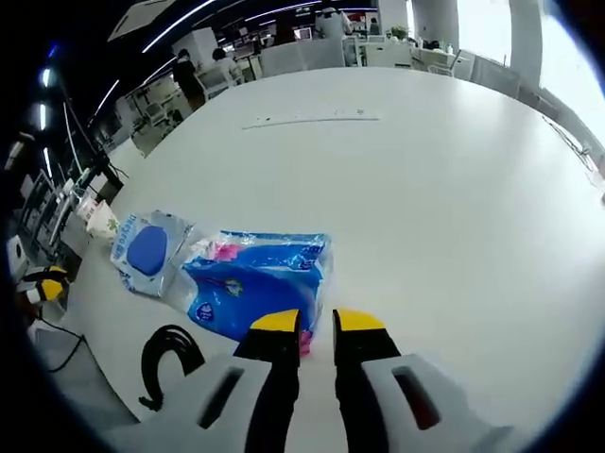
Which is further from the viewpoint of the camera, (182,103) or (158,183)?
(182,103)

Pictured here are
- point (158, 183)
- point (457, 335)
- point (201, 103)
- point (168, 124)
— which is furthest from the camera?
point (168, 124)

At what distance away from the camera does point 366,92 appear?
16.77 inches

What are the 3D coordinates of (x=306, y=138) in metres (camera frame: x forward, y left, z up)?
(0.315, 0.007, 0.139)

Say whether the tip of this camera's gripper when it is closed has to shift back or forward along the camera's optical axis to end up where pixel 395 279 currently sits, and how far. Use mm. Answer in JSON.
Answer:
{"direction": "forward", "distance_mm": 28}

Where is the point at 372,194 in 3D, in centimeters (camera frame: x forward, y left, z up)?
(21.7, -7.0, 3.0)

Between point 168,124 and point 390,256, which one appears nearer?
point 390,256

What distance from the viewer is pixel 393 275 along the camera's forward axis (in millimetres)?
159

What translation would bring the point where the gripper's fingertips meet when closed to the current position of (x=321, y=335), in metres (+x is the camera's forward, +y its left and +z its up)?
(0.012, 0.003, -0.035)

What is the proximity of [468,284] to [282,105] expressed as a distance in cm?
52.3

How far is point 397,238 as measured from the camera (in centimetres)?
17.9

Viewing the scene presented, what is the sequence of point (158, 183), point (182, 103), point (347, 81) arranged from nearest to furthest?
point (158, 183) < point (347, 81) < point (182, 103)

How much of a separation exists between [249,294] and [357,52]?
10.628 ft

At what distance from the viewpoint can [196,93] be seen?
244.1cm

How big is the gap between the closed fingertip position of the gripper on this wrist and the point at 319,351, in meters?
0.05

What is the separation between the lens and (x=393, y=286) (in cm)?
15.3

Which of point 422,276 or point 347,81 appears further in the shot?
point 347,81

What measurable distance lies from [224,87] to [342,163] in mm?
2894

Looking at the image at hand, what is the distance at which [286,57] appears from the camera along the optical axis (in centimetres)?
78.1

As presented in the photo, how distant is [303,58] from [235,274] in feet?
3.56

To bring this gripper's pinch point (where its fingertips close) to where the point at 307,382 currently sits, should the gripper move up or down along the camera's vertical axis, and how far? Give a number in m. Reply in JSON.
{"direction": "down", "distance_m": 0.070}

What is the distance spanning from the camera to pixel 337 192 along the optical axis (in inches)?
8.96

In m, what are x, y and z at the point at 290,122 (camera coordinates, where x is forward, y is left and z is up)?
(0.369, 0.041, 0.201)

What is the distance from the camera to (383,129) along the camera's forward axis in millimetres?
299

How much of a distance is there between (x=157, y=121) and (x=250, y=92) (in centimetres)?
439.5

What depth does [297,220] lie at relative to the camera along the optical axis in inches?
8.44

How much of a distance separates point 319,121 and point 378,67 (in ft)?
2.10
